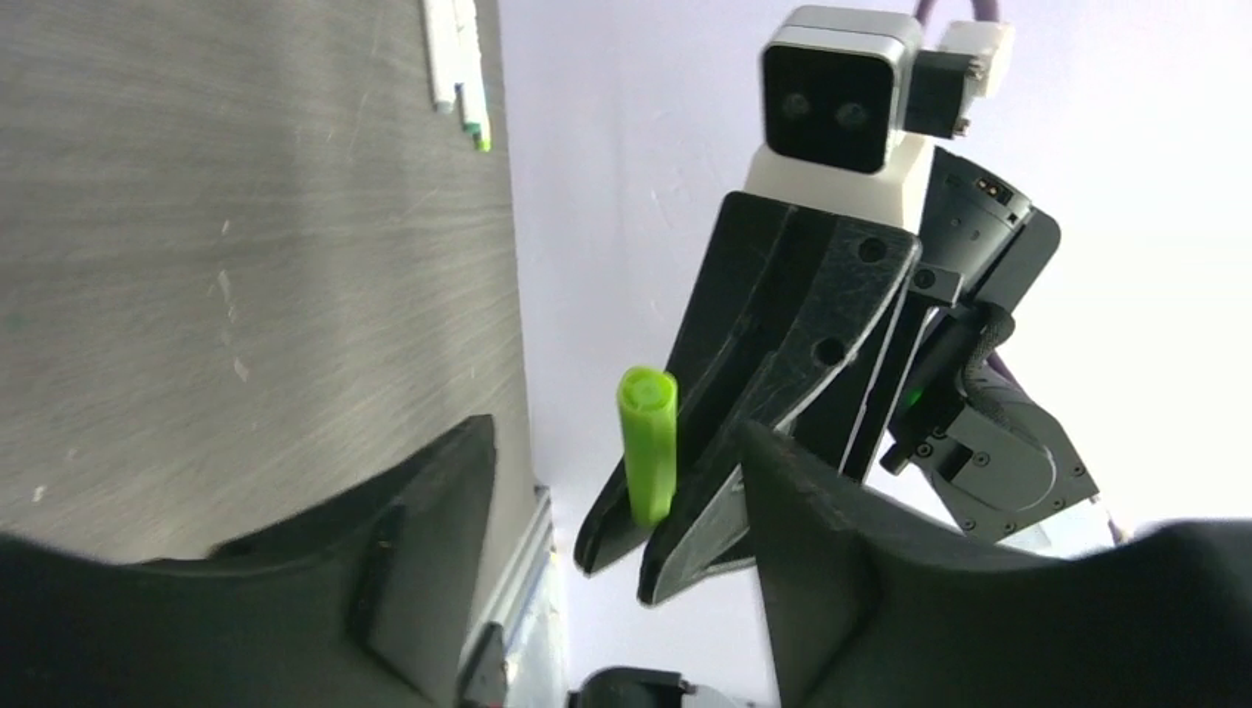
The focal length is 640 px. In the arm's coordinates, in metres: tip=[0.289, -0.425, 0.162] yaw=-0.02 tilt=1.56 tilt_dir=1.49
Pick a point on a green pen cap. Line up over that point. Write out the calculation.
Green pen cap: pixel (650, 387)
Going straight down, the gripper lands at: (57, 464)
Offset right in the picture ≈ -0.021 m (as if seen from straight overhead; perspective puts the point's pixel right of the landing spot)
Offset up in the picture ≈ -0.001 m
Picture right, in the arm's axes = (cos(yaw), sin(yaw)) = (cos(-0.02), sin(-0.02)) = (1.000, -0.020)
Picture up, in the arm's axes = (-sin(yaw), cos(yaw)) = (0.020, 1.000)
Move = offset right × picture right + offset up × picture up = -0.021 × (1.000, -0.020) + (-0.001) × (0.020, 1.000) = (-0.021, -0.001) m
Target = tip + move = (0.289, -0.425) + (-0.021, -0.001) = (0.268, -0.426) m
Length of the move = √((-0.021)² + (-0.001)²) = 0.021 m
Lined up before the move (within 0.02 m)? 0.021 ≥ 0.02, so no
